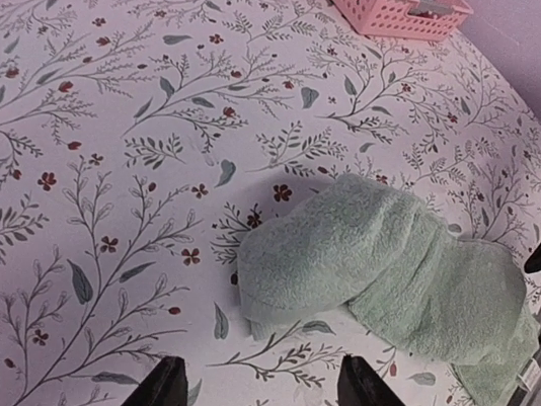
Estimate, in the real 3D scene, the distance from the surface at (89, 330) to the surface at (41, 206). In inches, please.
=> 4.2 in
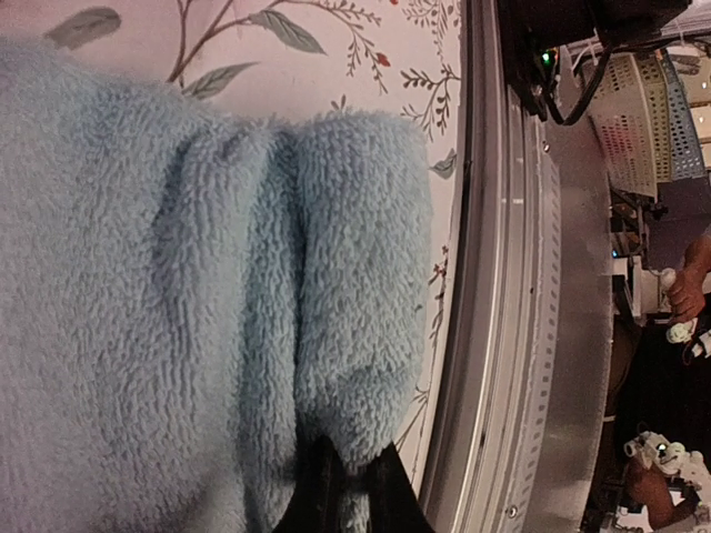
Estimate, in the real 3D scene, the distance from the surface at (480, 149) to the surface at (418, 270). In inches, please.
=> 5.8 in
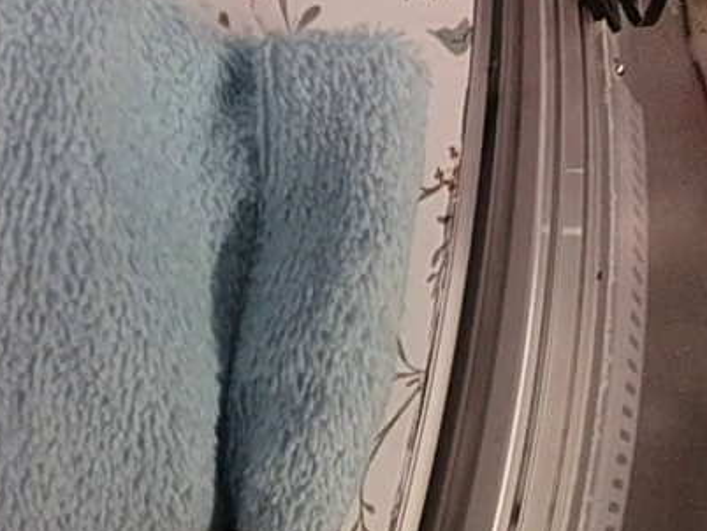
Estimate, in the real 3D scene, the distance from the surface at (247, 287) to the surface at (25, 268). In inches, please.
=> 1.4 in
